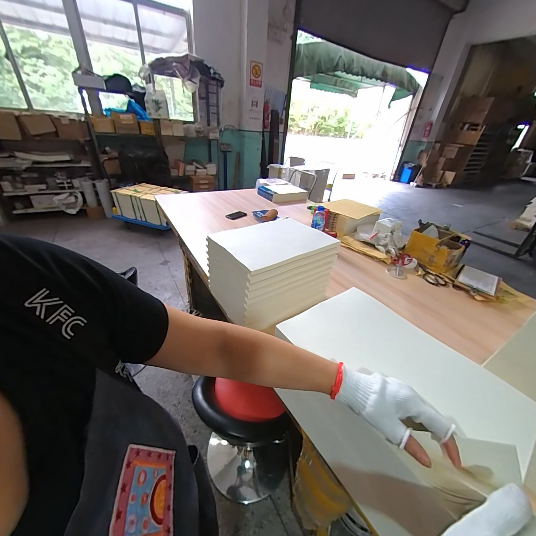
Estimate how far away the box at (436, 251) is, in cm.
120.5
